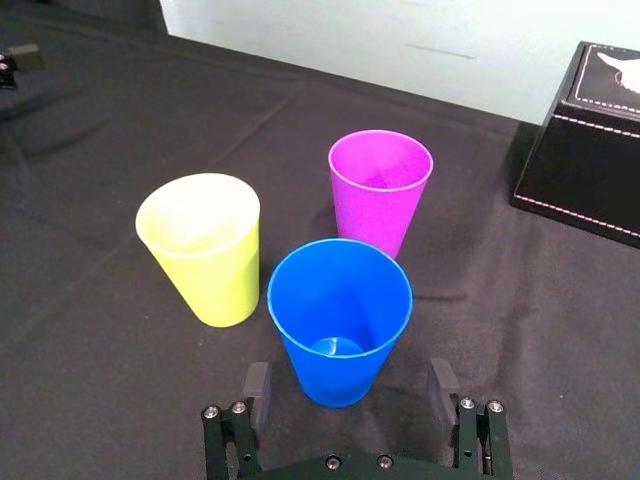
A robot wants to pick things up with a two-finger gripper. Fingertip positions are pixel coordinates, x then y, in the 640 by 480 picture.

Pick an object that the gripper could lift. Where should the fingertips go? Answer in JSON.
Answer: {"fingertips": [[251, 319], [425, 331]]}

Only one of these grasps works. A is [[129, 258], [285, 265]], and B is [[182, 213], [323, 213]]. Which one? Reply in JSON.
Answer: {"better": "A", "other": "slips"}

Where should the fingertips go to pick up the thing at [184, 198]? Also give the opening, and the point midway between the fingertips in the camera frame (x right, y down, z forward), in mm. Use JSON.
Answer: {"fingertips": [[134, 271], [280, 229]], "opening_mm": 85, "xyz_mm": [-65, 2, 228]}

